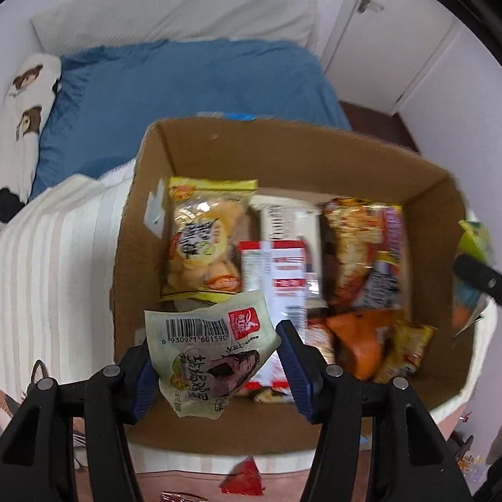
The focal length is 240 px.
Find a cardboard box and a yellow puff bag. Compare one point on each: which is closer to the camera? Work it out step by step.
Cardboard box: at (287, 155), depth ≈ 19.8 cm
Yellow puff bag: at (209, 209), depth ≈ 22.1 cm
Depths: 19.8 < 22.1
Answer: cardboard box
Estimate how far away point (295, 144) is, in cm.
18.2
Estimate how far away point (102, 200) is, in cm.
23.3
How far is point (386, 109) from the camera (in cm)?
138.0
